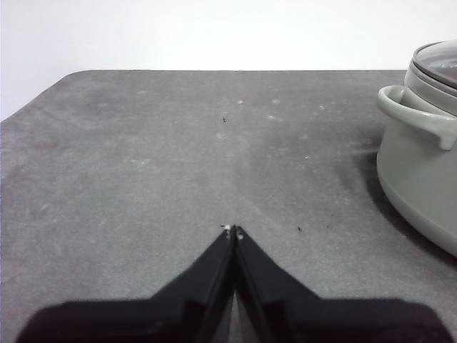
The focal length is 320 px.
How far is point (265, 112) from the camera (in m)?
0.540
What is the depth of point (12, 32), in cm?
67.8
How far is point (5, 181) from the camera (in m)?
0.368
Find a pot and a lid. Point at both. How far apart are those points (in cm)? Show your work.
Pot: pixel (418, 149), depth ≈ 25.9 cm
Lid: pixel (435, 58), depth ≈ 29.7 cm
Offset across the image ≈ 9.4 cm
Depth offset = 29.7 - 25.9 = 3.8 cm
Total distance = √(offset across the image² + depth offset²) = √(9.4² + 3.8²) = 10.1 cm
